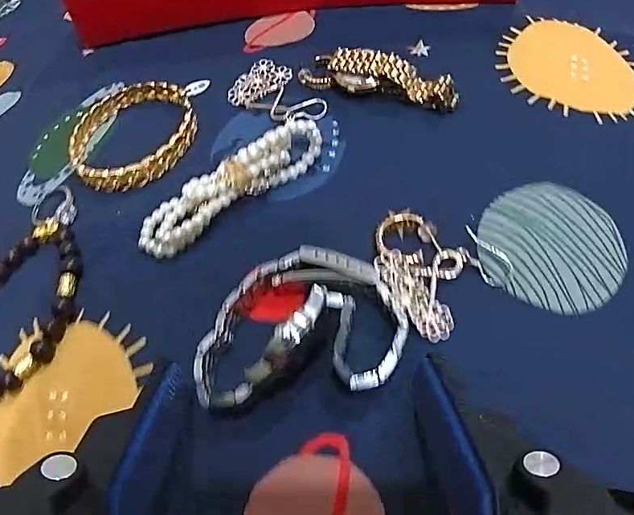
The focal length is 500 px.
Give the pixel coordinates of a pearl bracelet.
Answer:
[230, 189]

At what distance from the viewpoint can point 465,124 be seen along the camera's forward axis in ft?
0.575

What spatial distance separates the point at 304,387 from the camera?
0.130 m

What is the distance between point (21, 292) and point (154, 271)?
5.6cm

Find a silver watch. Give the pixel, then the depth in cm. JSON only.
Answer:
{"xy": [290, 337], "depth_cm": 12.0}

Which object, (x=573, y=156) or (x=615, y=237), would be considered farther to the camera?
(x=573, y=156)

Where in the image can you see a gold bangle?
(133, 146)

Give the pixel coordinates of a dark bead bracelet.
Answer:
(17, 317)

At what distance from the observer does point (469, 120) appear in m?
0.176

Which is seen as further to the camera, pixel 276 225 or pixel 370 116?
pixel 370 116

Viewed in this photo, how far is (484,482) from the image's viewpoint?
0.242 ft

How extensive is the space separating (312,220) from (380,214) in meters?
0.022

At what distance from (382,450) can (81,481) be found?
2.89 inches

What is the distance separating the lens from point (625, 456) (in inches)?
4.09

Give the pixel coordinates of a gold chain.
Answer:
(415,269)

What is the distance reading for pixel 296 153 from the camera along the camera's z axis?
0.583 ft

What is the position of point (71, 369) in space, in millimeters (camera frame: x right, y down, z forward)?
(-76, 36, 140)

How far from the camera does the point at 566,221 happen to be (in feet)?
0.479

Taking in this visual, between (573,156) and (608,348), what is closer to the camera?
(608,348)

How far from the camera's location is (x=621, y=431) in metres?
0.108

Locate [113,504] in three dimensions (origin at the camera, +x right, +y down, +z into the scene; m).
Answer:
(-0.032, 0.040, 0.069)

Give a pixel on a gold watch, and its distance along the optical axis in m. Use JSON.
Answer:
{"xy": [382, 78], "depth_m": 0.181}

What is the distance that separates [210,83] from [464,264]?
138 mm
